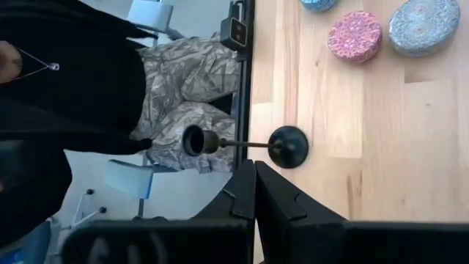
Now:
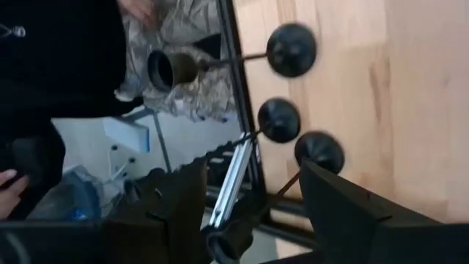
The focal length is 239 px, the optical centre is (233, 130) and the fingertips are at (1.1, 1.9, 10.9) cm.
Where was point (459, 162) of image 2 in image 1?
out of view
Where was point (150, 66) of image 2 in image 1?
[185, 135]
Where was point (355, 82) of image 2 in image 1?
[334, 185]
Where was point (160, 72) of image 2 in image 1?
[191, 140]
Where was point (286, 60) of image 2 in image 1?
[282, 153]
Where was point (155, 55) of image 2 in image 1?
[192, 128]
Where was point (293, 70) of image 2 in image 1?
[287, 162]
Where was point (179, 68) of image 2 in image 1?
[209, 142]
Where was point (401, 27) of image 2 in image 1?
[372, 154]
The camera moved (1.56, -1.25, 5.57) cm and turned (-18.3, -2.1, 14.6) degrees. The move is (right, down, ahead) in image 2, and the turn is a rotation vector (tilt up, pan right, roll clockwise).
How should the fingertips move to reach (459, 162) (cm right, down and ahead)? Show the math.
In image 1: out of view, so can't triangulate
Estimated depth ≈ 23.4 cm
Right of the camera ≈ 22.4 cm
Down from the camera ≈ 3.2 cm
Offset = (right, down, depth) - fingertips = (22.4, 3.2, 23.4) - (1.1, 1.9, 10.9) = (21.3, 1.3, 12.5) cm
Between the fingers? no
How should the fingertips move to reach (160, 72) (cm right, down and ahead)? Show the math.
In image 1: (191, 140)
Lens distortion: small
Corrected for the turn = (191, 140) rotated by (18.3, 2.1, -14.6) degrees = (193, 73)
Disparity in x = 193 - 160 = 33 px
Pixels from centre = 193 - 233 = -40 px
Depth = (focal length · move right - pixels from centre · move ahead) / disparity = (239 · 1.56 - (-40) · 5.57) / 33 = (372.84 - (-222.8)) / 33 = 595.64 / 33 = 18.0 cm
Right of the camera = (x - centre x) · depth / focal length = (160 - 233) · 18.0 / 239 = -5.5 cm
Down from the camera = (y - centre y) · depth / focal length = (72 - 130) · 18.0 / 239 = -4.4 cm
Offset = (right, down, depth) - fingertips = (-5.5, -4.4, 18.0) - (1.1, 1.9, 10.9) = (-6.6, -6.3, 7.1) cm
Between the fingers? no
